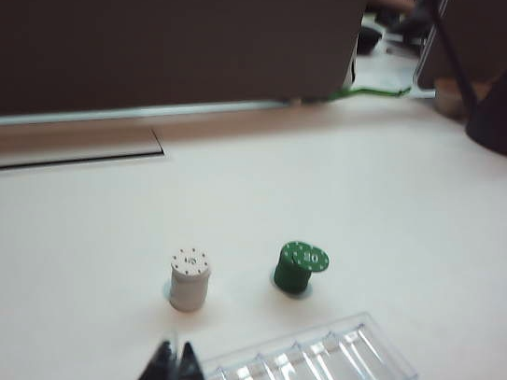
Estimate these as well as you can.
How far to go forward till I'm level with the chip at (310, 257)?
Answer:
roughly 29.4 cm
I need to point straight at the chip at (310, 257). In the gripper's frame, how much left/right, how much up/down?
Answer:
right by 10.6 cm, down by 20.0 cm
